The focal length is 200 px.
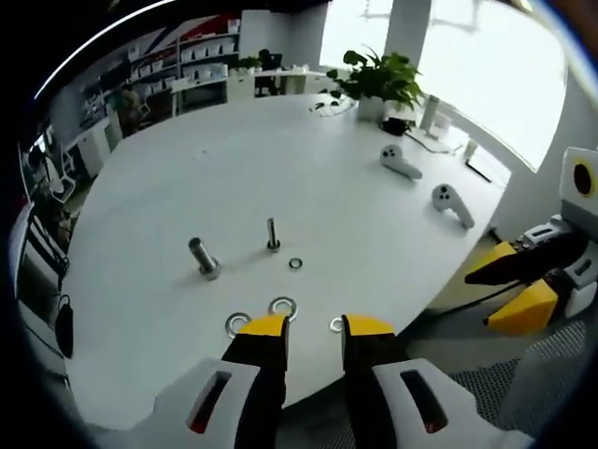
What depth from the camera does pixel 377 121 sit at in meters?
0.762

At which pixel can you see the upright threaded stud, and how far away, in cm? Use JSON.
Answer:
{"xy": [272, 234], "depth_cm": 26.3}

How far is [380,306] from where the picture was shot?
0.244m

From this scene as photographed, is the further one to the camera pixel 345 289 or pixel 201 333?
pixel 345 289

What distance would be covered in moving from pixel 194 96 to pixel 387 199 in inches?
200.28

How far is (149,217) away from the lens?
0.304m

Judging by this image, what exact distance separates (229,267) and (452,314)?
0.326 meters

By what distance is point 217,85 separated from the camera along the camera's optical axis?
132.97 inches

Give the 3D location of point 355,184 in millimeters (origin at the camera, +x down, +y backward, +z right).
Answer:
(-95, -419, 96)

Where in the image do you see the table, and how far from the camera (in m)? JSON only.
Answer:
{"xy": [234, 168], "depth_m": 0.420}

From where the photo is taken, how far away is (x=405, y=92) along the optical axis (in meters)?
0.644

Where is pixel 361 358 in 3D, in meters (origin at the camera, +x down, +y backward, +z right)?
(0.050, -0.063, 0.019)

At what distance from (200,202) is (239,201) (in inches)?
3.27

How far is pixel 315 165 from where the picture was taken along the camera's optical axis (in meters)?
0.455

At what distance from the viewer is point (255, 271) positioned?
0.866ft

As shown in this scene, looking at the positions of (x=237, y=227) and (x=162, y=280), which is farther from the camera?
(x=237, y=227)

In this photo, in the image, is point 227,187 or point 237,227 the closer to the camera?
point 237,227

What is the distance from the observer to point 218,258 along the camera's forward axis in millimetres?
269

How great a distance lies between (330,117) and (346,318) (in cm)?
82.0
